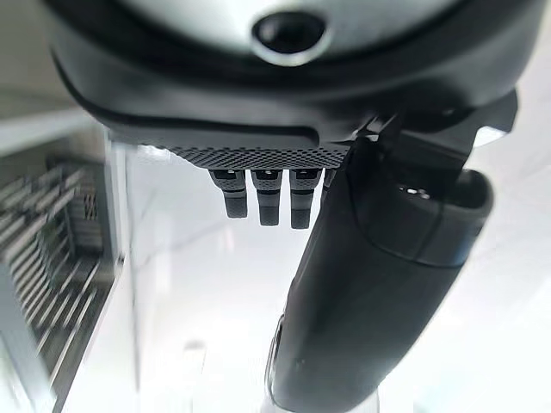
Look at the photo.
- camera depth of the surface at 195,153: 9 centimeters.
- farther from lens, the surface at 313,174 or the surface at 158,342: The surface at 158,342.
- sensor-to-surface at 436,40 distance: 4 centimeters.
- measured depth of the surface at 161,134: 6 centimeters.
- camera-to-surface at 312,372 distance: 8 centimeters.
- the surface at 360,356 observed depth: 7 centimeters.
